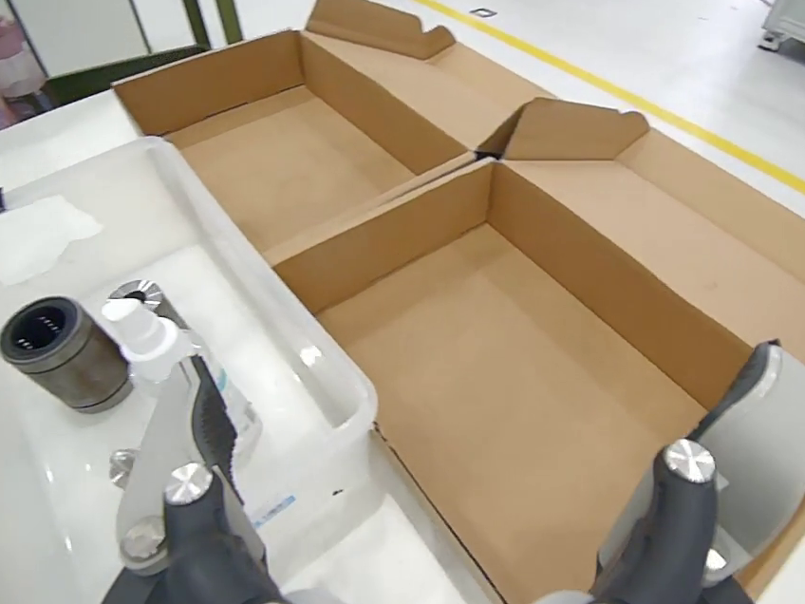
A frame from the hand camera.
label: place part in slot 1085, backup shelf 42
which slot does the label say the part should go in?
it should go in slot 1085.
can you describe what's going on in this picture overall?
two open, empty cardboard boxes sit side by side next to a whitish plastic bin holding a plastic bottle and some metal parts. two gripper fingers reach in from the bottom of the view. behind them is a pale floor with a yellow stripe.
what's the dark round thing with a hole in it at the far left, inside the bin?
it's a hollow metal cylinder that looks like a linear bearing.
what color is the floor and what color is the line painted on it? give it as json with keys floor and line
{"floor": "white", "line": "yellow"}
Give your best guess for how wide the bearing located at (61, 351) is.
5.1 cm
